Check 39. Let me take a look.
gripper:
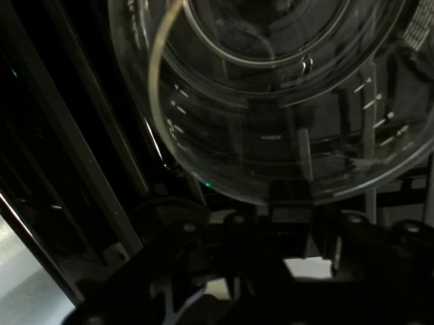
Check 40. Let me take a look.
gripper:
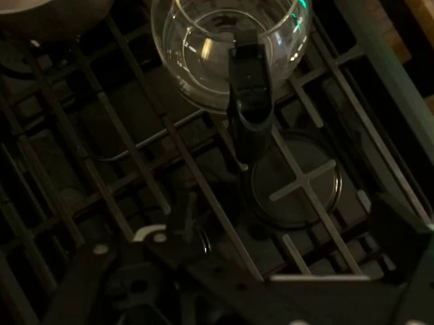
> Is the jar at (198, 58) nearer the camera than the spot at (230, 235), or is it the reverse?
jar at (198, 58)
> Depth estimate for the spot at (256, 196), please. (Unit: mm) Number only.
409
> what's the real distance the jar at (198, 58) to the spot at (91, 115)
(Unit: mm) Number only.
172
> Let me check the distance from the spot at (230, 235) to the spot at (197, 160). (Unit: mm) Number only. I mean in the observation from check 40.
101
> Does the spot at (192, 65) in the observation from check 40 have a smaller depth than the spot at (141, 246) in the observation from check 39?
yes
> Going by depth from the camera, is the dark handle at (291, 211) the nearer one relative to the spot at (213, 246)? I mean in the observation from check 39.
no
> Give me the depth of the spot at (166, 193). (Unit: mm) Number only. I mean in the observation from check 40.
394
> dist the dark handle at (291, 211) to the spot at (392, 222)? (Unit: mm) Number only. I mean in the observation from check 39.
225
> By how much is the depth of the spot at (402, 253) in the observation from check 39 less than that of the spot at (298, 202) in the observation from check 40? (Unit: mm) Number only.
292
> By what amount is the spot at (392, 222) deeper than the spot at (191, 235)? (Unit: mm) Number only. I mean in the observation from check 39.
215
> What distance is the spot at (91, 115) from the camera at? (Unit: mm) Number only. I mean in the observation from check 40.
408
